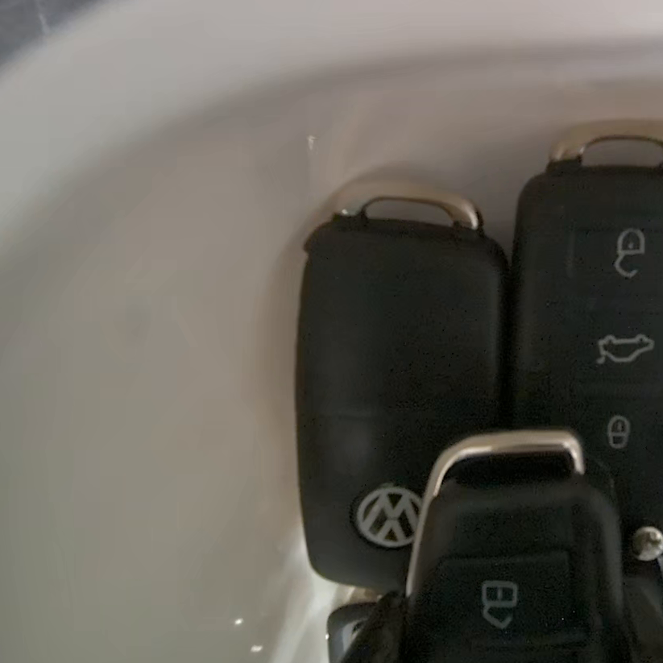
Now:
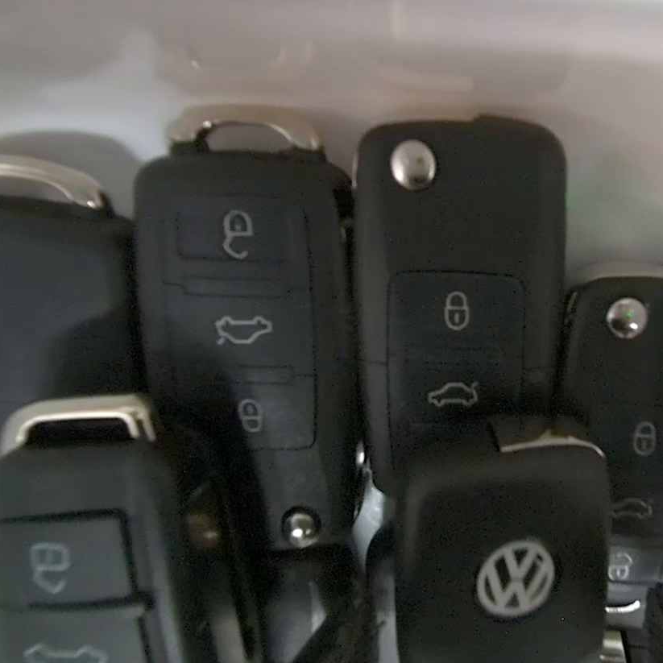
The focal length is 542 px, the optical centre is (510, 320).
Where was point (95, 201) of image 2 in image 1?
[473, 222]
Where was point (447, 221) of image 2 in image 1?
out of view
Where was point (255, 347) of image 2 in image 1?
[634, 365]
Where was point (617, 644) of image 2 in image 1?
out of view
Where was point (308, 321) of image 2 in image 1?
out of view
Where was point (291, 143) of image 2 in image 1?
out of view
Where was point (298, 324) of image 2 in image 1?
out of view
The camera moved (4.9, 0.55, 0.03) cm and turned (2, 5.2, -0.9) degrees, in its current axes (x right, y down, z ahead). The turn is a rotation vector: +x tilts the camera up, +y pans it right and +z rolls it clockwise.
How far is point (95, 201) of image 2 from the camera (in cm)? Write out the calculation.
Same point in image 1: (473, 222)
Lens distortion: small, but non-square pixels can throw off triangulation
Estimated depth ≈ 8.0 cm
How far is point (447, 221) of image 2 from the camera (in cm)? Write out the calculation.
Same point in image 1: out of view, so can't triangulate
Estimated depth ≈ 7.8 cm
